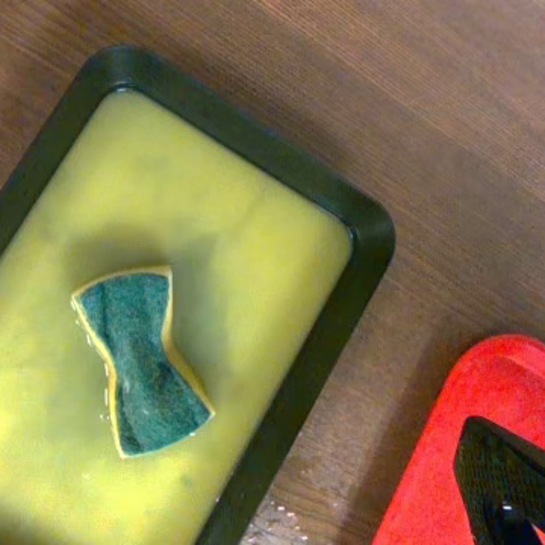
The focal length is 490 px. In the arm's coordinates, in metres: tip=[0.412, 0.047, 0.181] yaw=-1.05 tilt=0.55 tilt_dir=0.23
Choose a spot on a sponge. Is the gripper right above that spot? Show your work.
Sponge: at (161, 407)
Where the gripper would land: (161, 362)
Error right in the image: about 0.001 m
Error up in the image: about -0.022 m
Image right, in the arm's axes = (cos(yaw), sin(yaw)) = (cos(-1.05), sin(-1.05)) = (0.498, -0.867)
Image up, in the arm's axes = (-sin(yaw), cos(yaw)) = (0.867, 0.498)
Move = error right * image right + error up * image up = 0.001 * (0.498, -0.867) + (-0.022) * (0.867, 0.498) = (-0.019, -0.012) m
New position = tip + move = (0.412, 0.047) + (-0.019, -0.012) = (0.393, 0.035) m
Distance to move = sqrt((-0.019)^2 + (-0.012)^2) = 0.022 m
Lined up (within 0.02 m)? 0.022 >= 0.02, so no
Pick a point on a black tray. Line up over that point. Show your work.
Black tray: at (123, 67)
Where the gripper would land: (161, 362)
Error right in the image: about -0.023 m
Error up in the image: about 0.155 m
Image right, in the arm's axes = (cos(yaw), sin(yaw)) = (cos(-1.05), sin(-1.05)) = (0.498, -0.867)
Image up, in the arm's axes = (-sin(yaw), cos(yaw)) = (0.867, 0.498)
Move = error right * image right + error up * image up = -0.023 * (0.498, -0.867) + 0.155 * (0.867, 0.498) = (0.123, 0.097) m
New position = tip + move = (0.412, 0.047) + (0.123, 0.097) = (0.535, 0.144) m
Distance to move = sqrt(0.123^2 + 0.097^2) = 0.157 m
Lined up before moving (within 0.02 m)? 0.157 >= 0.02, so no
